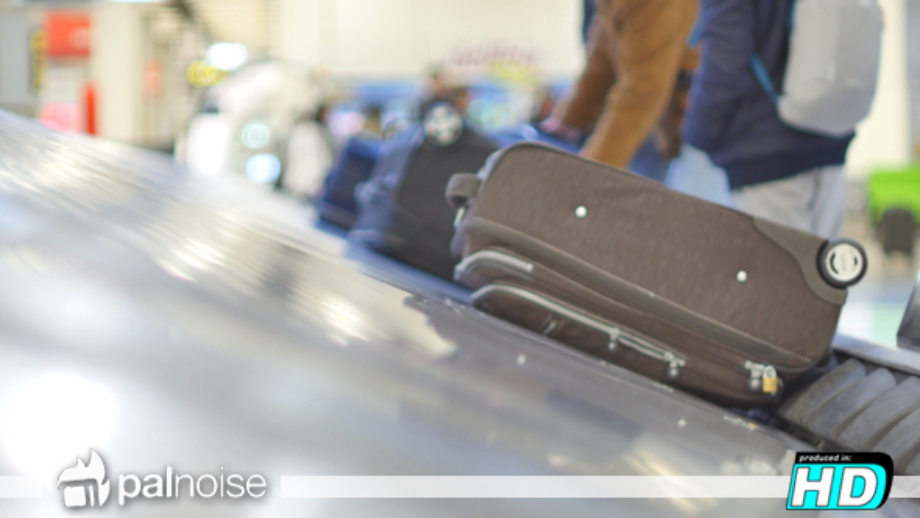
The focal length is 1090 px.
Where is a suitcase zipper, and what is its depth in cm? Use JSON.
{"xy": [594, 325], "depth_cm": 183.8}
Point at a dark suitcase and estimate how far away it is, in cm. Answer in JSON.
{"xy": [647, 275], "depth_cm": 181.7}
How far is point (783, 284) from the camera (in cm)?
180.8
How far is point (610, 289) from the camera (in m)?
1.83
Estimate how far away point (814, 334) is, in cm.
180.1
